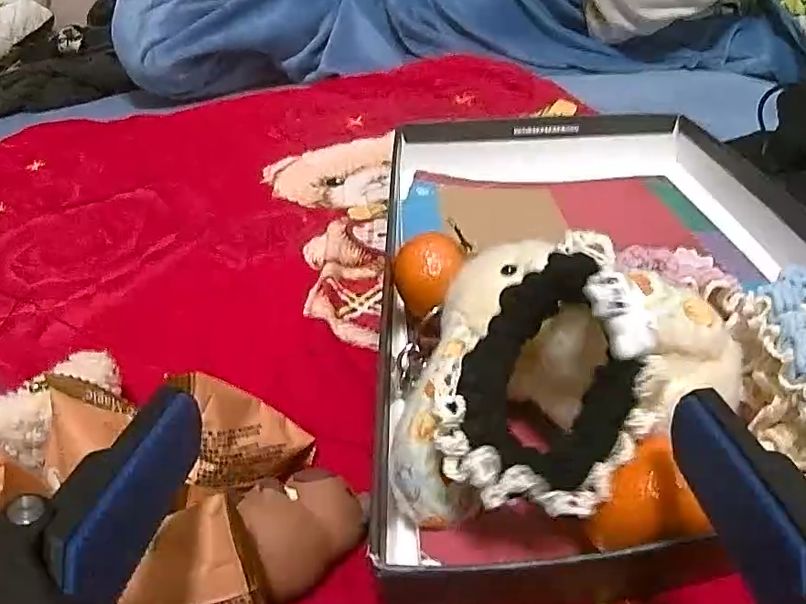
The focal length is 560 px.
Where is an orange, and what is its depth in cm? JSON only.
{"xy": [425, 265], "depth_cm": 21.5}
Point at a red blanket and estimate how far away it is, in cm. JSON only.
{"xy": [217, 237], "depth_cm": 32.7}
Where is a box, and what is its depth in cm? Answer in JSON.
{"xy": [777, 220], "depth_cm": 26.5}
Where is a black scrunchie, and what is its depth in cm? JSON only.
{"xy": [527, 302], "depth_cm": 14.5}
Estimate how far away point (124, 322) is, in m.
0.248
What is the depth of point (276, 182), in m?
0.400
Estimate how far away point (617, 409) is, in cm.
12.1
